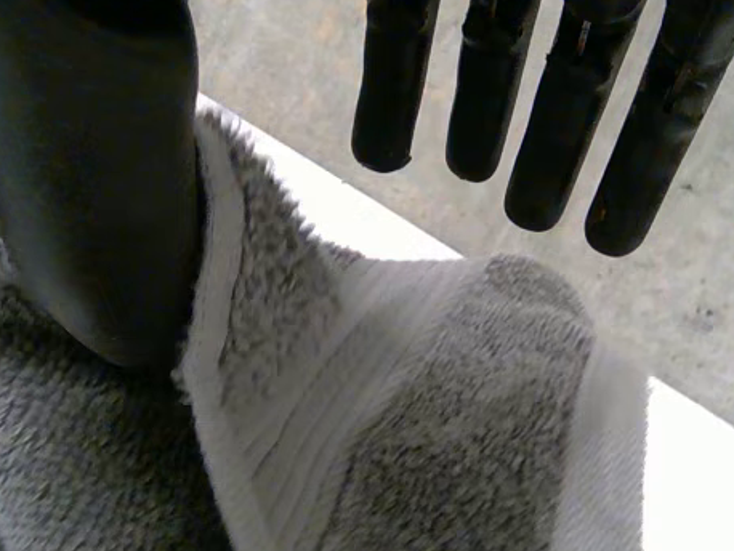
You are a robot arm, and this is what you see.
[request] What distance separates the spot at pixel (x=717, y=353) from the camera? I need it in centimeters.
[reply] Around 55.9 cm.
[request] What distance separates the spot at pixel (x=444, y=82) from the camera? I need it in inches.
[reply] Around 27.2 in.
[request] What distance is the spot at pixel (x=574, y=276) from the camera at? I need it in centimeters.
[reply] Around 62.4 cm.
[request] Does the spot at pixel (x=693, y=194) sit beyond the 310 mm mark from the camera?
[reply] Yes.
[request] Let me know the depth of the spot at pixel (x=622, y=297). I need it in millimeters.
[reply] Around 601 mm.
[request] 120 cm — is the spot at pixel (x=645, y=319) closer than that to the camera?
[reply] Yes.
